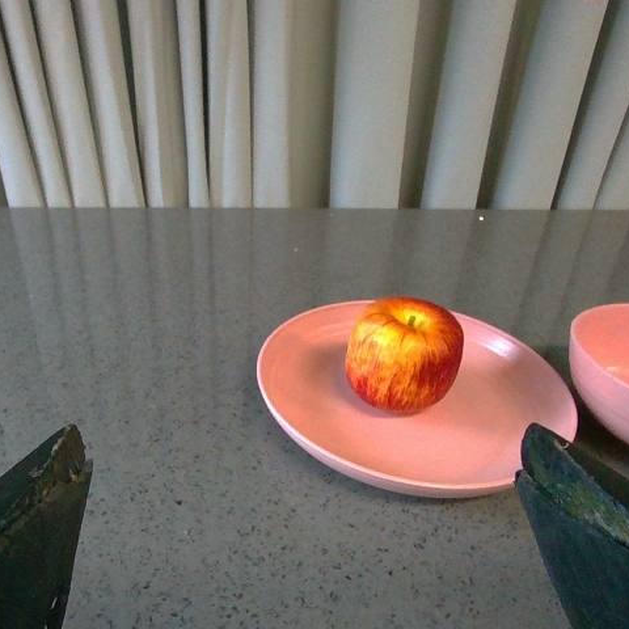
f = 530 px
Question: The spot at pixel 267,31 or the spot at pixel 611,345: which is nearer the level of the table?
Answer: spot at pixel 611,345

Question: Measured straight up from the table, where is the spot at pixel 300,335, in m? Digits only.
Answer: 0.020

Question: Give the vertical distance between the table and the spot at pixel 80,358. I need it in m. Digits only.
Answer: 0.000

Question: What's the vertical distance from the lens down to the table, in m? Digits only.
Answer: 0.221

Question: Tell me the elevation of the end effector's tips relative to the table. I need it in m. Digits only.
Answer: 0.152

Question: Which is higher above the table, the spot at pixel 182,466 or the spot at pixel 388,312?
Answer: spot at pixel 388,312

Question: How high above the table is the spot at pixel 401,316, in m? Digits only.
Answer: 0.066

